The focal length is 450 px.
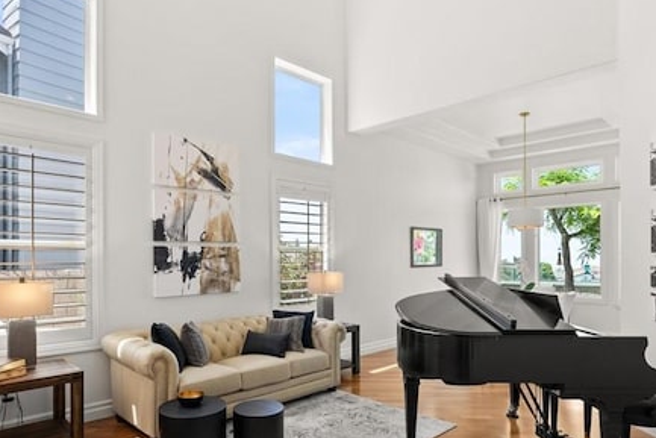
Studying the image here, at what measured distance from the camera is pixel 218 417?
9.21ft

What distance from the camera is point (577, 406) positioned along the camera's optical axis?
415 centimetres

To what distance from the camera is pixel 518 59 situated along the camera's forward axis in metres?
4.60

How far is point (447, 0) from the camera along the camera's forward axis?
522 cm

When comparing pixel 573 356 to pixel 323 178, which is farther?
pixel 323 178

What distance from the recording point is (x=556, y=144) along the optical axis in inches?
311

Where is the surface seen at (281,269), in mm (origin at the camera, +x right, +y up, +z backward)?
(-570, -608, -5249)

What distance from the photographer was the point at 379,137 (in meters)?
6.72

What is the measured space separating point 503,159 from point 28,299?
798cm

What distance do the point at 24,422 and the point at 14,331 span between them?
2.73ft

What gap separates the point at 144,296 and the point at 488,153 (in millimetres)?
6865

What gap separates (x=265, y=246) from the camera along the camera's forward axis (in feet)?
16.7

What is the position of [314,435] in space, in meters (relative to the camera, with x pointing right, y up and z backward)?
(-0.11, -1.68, -3.31)

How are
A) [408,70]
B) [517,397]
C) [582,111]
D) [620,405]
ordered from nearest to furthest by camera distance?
[620,405] → [517,397] → [408,70] → [582,111]

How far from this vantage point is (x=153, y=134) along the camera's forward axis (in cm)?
416

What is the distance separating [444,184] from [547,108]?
1990mm

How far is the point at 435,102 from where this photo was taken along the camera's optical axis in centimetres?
519

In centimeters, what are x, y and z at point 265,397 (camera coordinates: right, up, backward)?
(-55, -159, -379)

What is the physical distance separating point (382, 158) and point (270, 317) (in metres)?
3.11

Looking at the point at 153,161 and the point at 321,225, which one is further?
the point at 321,225

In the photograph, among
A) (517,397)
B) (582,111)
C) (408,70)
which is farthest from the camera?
(582,111)

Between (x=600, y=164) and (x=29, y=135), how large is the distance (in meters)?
7.90
